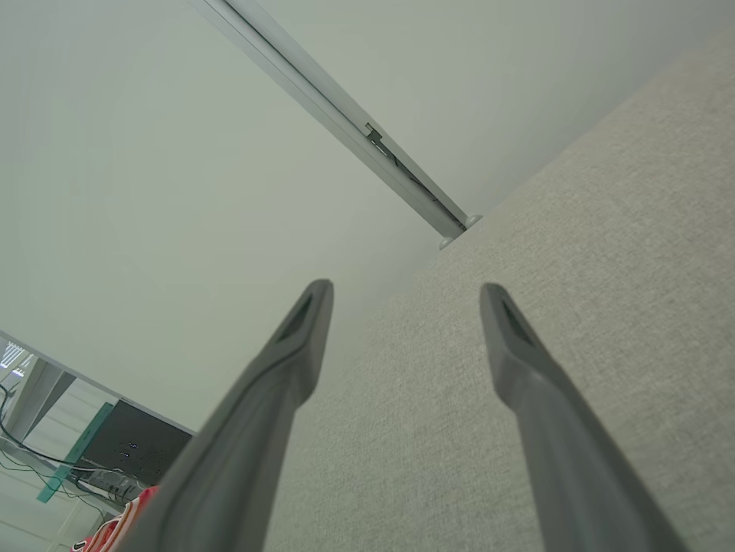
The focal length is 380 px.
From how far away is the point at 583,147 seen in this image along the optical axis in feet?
1.11

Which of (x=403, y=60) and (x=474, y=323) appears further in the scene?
(x=403, y=60)

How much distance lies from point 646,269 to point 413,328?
20.5cm

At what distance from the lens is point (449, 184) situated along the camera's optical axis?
672 millimetres

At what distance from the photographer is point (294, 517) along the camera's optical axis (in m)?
0.31

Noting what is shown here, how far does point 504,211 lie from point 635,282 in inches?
7.73

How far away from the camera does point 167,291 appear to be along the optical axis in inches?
34.92

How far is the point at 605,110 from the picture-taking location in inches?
22.12

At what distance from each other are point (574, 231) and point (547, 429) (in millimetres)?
237

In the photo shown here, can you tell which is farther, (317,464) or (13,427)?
(13,427)

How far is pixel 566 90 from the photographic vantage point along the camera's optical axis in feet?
1.82

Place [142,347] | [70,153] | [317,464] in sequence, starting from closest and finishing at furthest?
[317,464], [70,153], [142,347]

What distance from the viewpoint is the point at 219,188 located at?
732 millimetres

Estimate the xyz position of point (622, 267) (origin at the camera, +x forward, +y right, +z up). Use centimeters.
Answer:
(20.7, 15.1, 0.5)

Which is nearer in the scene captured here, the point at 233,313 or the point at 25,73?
the point at 25,73

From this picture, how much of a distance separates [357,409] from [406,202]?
451mm

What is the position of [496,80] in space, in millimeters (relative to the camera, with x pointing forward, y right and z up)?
(565, 202, 307)

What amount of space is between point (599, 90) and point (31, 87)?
94.6 centimetres

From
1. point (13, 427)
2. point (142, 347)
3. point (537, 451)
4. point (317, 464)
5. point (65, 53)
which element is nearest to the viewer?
point (537, 451)

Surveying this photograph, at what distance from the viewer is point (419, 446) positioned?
248mm

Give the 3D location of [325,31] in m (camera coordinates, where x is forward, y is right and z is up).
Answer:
(0.564, -0.063, 0.367)

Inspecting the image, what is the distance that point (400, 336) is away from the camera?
0.36 meters

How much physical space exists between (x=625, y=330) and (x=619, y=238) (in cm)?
7.0
